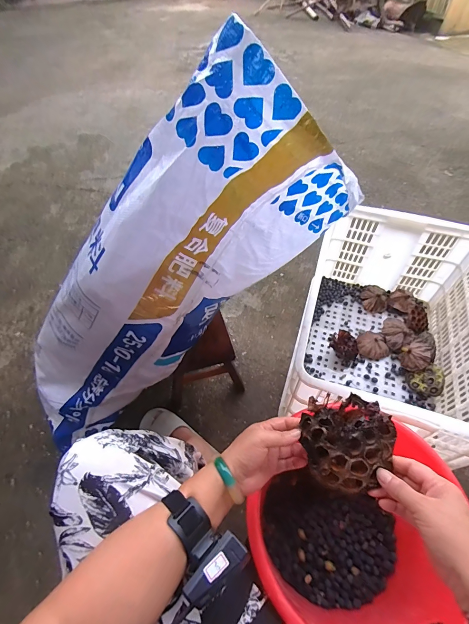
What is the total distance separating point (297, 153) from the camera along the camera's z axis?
13.78 inches

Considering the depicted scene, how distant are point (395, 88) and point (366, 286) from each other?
5.982 feet

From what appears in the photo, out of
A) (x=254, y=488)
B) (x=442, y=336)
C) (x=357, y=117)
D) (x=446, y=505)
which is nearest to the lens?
(x=446, y=505)

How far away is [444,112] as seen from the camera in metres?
1.85

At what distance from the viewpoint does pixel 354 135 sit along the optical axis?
1.69 m

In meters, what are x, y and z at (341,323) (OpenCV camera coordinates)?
(0.338, 0.037, 0.966)

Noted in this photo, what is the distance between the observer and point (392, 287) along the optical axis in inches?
39.97

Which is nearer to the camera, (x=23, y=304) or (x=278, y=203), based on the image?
(x=278, y=203)

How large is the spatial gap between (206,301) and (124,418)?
49.8 cm

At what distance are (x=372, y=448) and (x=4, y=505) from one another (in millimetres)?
824

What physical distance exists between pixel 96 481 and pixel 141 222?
31.3cm

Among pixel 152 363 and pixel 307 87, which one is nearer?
pixel 152 363

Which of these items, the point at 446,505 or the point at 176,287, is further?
the point at 176,287

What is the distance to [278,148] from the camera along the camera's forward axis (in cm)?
34.0

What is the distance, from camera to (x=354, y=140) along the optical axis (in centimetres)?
164.2

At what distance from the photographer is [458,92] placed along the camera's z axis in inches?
78.47

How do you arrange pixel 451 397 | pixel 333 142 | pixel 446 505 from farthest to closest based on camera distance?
pixel 333 142 > pixel 451 397 > pixel 446 505

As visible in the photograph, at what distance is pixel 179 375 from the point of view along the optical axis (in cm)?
76.5

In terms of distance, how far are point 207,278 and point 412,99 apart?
7.362ft

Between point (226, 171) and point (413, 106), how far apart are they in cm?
215.9

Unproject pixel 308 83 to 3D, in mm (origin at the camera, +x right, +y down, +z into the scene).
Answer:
(479, -1484, 1984)

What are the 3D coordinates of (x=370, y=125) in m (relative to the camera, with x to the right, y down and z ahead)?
(0.781, -1.074, 1.761)

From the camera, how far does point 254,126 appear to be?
12.54 inches
